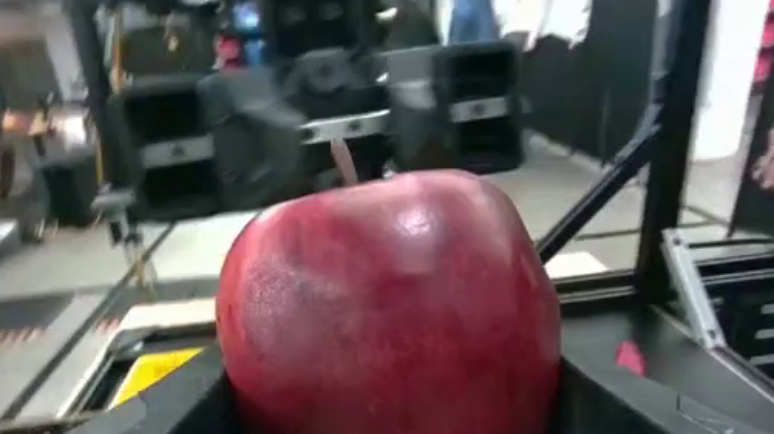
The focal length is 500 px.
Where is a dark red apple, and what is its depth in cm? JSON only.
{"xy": [390, 306], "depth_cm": 7.5}
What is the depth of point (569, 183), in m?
3.696
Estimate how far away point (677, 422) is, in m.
0.065
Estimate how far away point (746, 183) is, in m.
2.470
